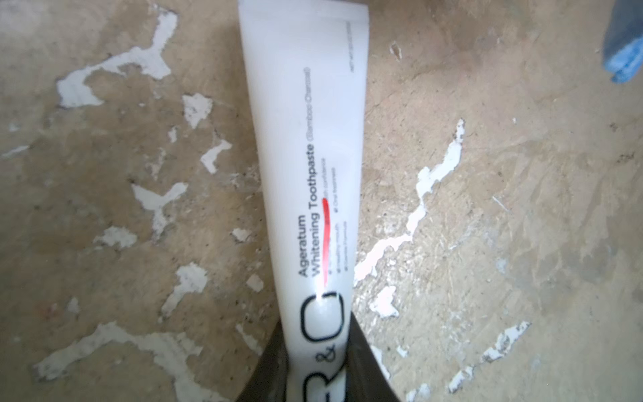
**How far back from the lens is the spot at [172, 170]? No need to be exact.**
10 cm

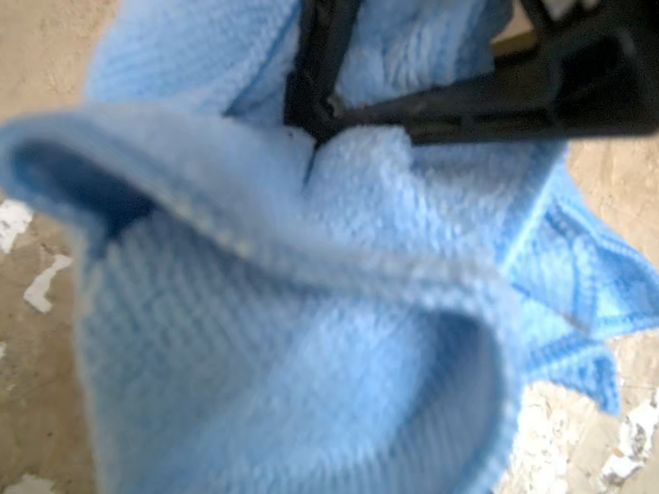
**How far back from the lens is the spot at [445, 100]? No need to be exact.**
7 cm

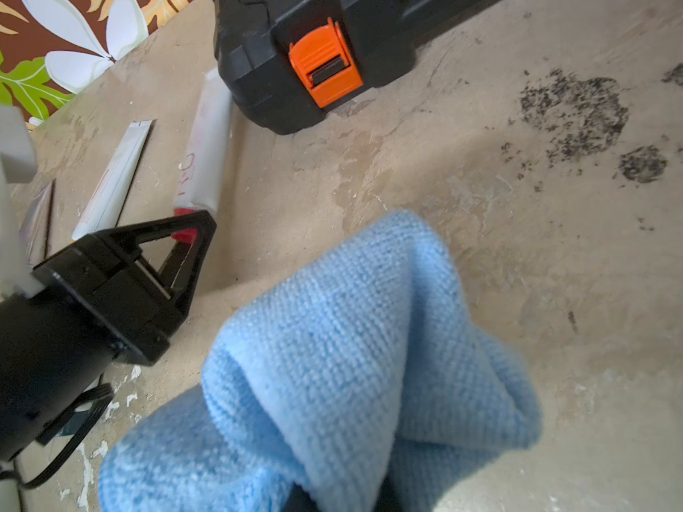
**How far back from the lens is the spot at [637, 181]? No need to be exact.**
15 cm

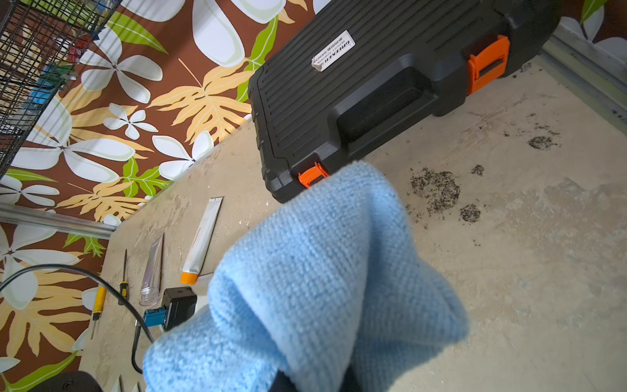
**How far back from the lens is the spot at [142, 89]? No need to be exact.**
47 cm

